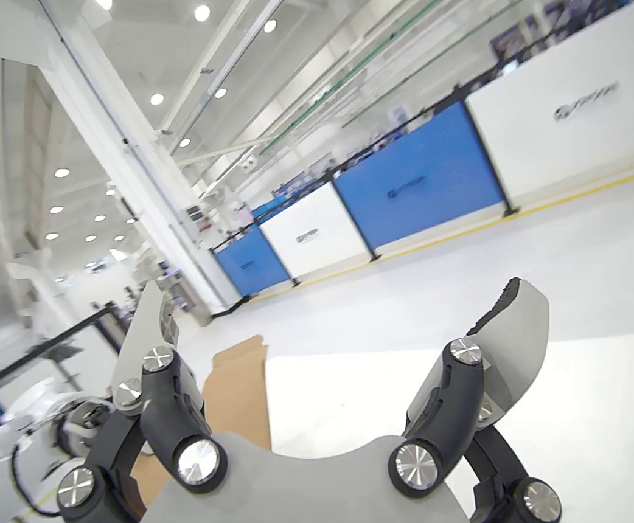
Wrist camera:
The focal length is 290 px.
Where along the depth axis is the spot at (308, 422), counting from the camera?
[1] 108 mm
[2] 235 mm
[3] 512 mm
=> [3] 512 mm
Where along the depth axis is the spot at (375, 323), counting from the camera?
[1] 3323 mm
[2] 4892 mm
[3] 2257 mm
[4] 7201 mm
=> [3] 2257 mm
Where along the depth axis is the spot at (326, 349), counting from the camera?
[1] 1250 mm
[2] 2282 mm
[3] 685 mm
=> [2] 2282 mm
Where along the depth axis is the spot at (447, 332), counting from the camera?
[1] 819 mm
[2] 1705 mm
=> [2] 1705 mm
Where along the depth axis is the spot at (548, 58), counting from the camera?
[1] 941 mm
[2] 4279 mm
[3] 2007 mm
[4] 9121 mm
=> [3] 2007 mm
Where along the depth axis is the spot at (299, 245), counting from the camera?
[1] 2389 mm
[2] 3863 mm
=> [2] 3863 mm
